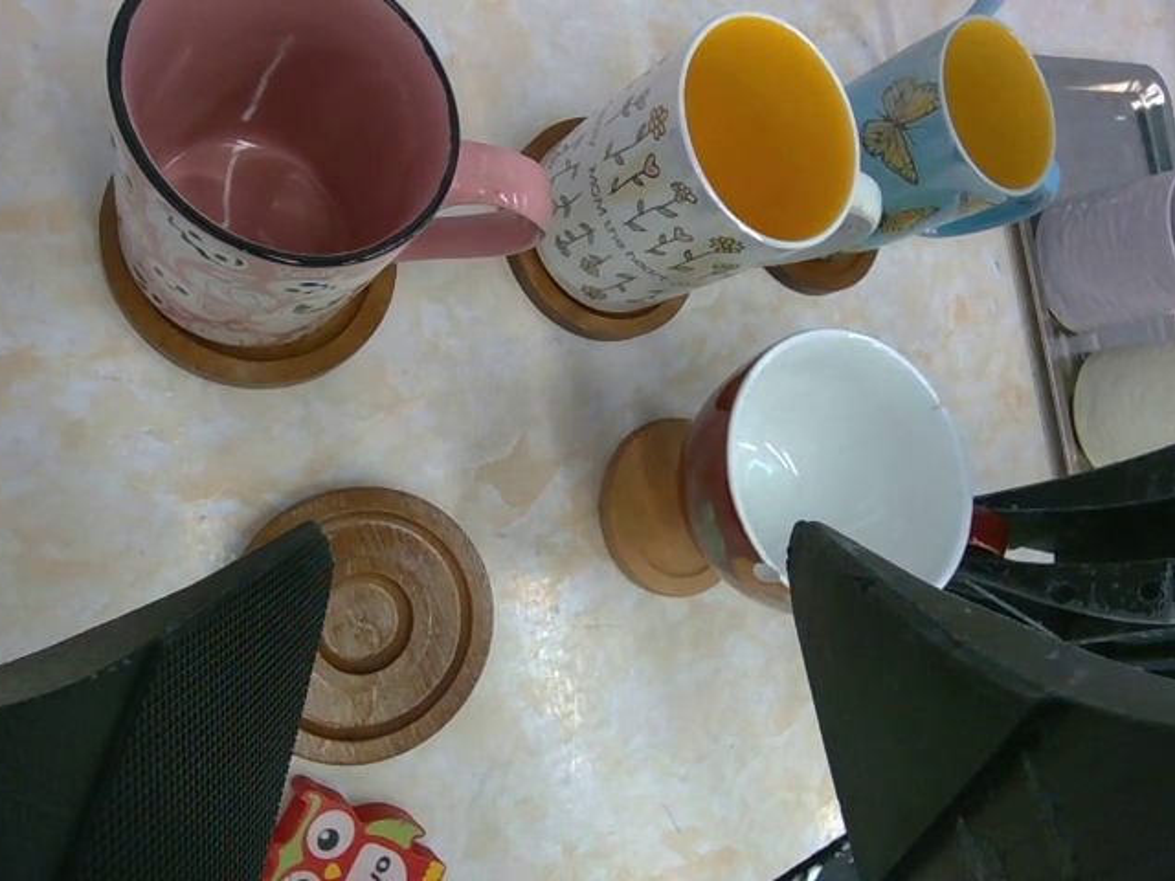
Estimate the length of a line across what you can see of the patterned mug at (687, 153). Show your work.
Actual size ~ 8.1 cm
Edge pixels: (659, 60), (725, 276)
Size in the image = sqrt((725 - 659)**2 + (276 - 60)**2) = 226 px
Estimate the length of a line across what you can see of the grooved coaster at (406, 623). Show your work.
Actual size ~ 10.8 cm
Edge pixels: (352, 488), (410, 748)
Size in the image = sqrt((410 - 352)**2 + (748 - 488)**2) = 266 px
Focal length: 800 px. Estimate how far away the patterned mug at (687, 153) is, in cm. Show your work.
Distance = focal length * actual size / size in the image = 800 * 8.1 / 226 = 28.7 cm
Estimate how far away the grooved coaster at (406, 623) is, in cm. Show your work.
Distance = focal length * actual size / size in the image = 800 * 10.8 / 266 = 32.5 cm
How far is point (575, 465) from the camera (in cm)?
38.0
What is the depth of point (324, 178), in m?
0.31
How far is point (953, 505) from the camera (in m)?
0.31
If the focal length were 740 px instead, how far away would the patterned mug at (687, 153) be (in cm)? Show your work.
Distance = focal length * actual size / size in the image = 740 * 8.1 / 226 = 26.5 cm
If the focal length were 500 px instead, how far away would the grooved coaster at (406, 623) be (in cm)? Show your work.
Distance = focal length * actual size / size in the image = 500 * 10.8 / 266 = 20.3 cm
